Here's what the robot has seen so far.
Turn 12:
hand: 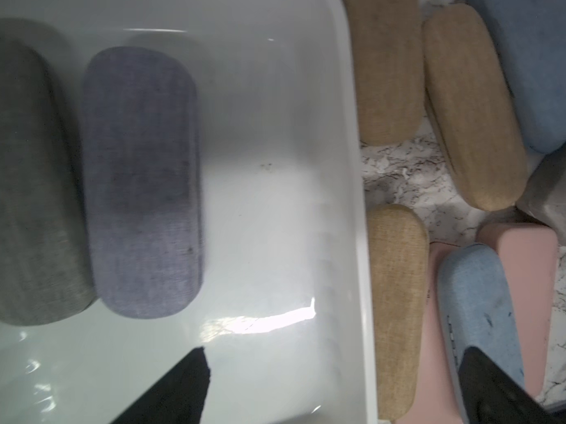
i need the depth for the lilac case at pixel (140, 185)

176 mm

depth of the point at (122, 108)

171 mm

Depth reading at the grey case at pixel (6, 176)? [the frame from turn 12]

174 mm

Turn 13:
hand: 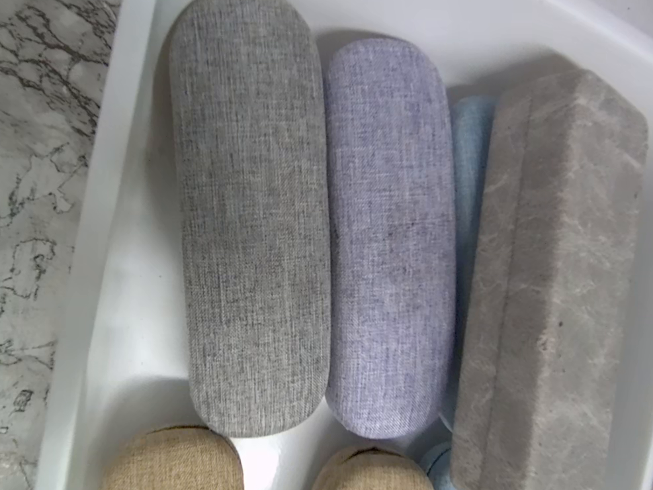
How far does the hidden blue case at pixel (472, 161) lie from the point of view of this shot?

209 mm

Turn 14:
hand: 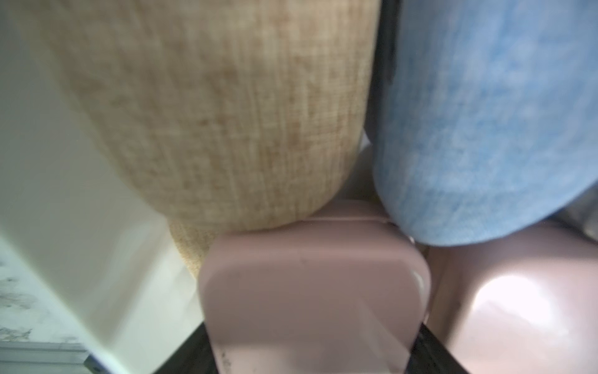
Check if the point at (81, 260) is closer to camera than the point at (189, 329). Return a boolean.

true

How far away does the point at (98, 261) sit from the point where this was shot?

80 mm

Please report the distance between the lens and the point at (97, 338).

83 mm

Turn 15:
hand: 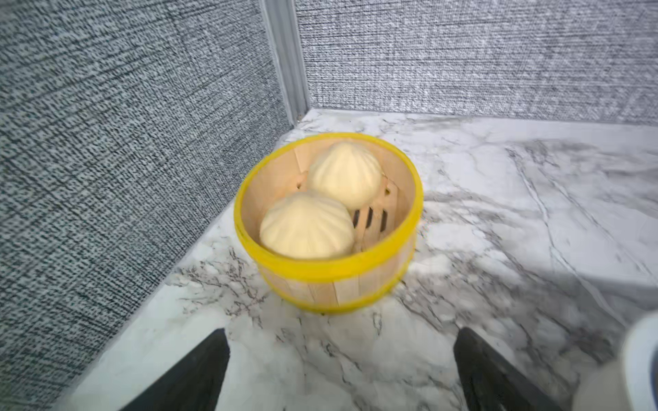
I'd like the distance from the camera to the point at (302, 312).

187 mm

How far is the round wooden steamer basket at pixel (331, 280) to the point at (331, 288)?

10 mm

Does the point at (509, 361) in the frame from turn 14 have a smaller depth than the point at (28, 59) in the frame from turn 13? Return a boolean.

true

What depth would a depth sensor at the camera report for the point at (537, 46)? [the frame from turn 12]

163 mm

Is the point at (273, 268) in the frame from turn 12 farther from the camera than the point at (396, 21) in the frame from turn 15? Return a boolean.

false

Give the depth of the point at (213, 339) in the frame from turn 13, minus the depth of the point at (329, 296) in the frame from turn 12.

-62 mm

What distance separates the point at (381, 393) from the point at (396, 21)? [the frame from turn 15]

431 mm

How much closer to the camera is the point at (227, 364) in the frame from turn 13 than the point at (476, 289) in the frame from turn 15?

24 mm

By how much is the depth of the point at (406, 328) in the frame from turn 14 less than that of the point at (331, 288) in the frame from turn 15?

88 mm

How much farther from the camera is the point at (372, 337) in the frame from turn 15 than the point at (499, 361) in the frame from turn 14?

91 mm

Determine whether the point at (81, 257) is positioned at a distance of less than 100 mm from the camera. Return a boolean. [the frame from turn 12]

false

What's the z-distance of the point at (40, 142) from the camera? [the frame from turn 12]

173 mm

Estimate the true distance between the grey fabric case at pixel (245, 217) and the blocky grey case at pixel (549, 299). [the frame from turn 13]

112 mm

